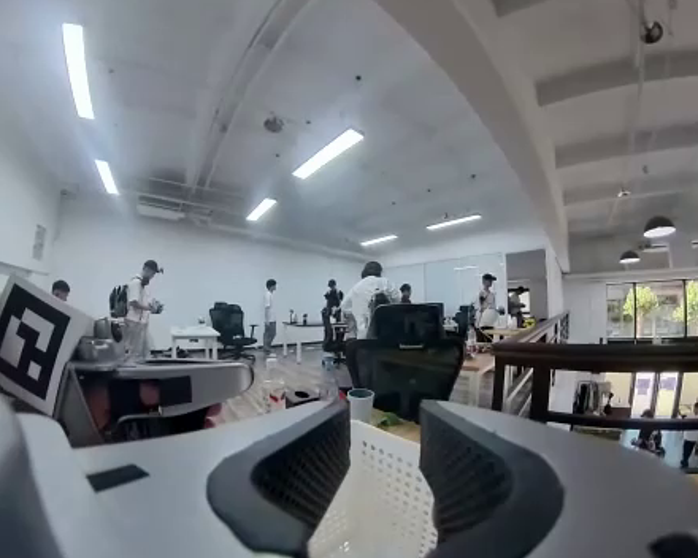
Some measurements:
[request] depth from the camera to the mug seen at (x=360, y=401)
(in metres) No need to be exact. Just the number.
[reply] 0.66
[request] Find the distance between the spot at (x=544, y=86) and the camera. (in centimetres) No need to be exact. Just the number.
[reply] 187
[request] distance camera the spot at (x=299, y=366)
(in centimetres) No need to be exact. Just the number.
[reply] 429
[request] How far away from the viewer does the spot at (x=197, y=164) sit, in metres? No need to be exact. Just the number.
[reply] 3.64
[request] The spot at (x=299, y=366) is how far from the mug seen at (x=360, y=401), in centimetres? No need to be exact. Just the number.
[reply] 397
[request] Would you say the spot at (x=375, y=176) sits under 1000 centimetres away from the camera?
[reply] Yes.
